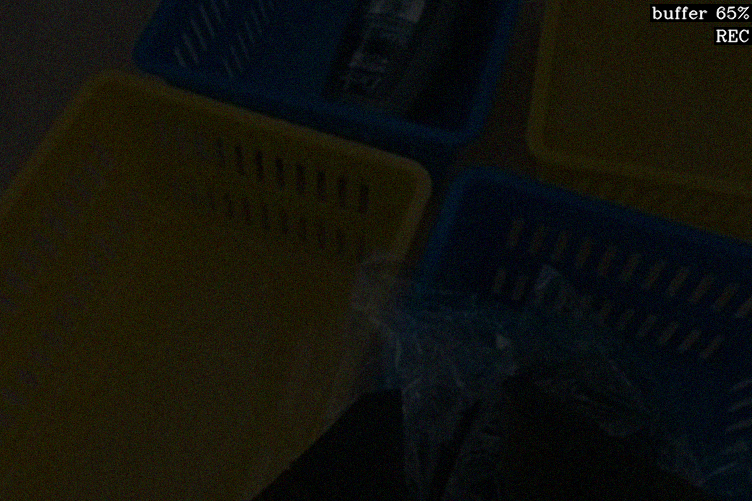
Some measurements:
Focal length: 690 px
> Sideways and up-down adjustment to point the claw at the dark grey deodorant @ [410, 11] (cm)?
0.1 cm left, 6.3 cm up
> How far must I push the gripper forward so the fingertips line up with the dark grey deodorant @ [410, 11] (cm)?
~17.2 cm
